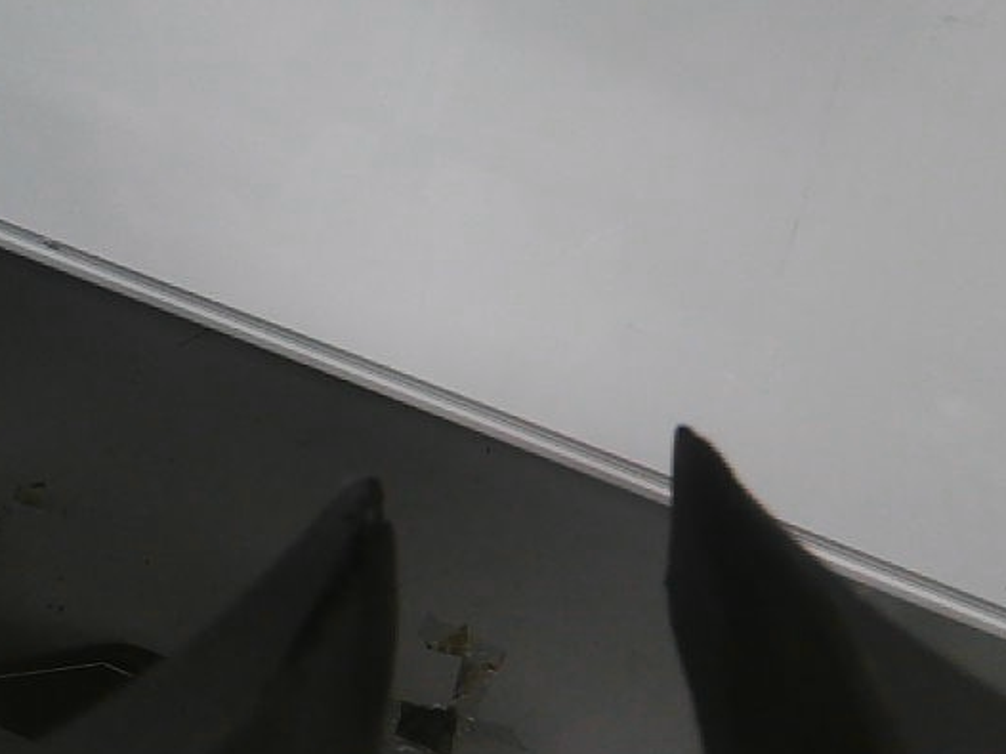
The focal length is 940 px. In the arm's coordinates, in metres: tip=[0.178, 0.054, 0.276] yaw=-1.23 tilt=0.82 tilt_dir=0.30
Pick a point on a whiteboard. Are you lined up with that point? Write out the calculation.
Whiteboard: pixel (739, 144)
Going straight down, the gripper lands at: (510, 733)
Offset right in the picture ≈ 0.087 m
Offset up in the picture ≈ 0.187 m
Picture right, in the arm's axes = (cos(yaw), sin(yaw)) = (cos(-1.23), sin(-1.23)) = (0.334, -0.942)
Picture up, in the arm's axes = (-sin(yaw), cos(yaw)) = (0.942, 0.334)
Move = offset right × picture right + offset up × picture up = 0.087 × (0.334, -0.942) + 0.187 × (0.942, 0.334) = (0.205, -0.019) m
New position = tip + move = (0.178, 0.054) + (0.205, -0.019) = (0.383, 0.035) m
Length of the move = √(0.205² + (-0.019)²) = 0.206 m
Lined up (within 0.02 m)? 0.206 ≥ 0.02, so no
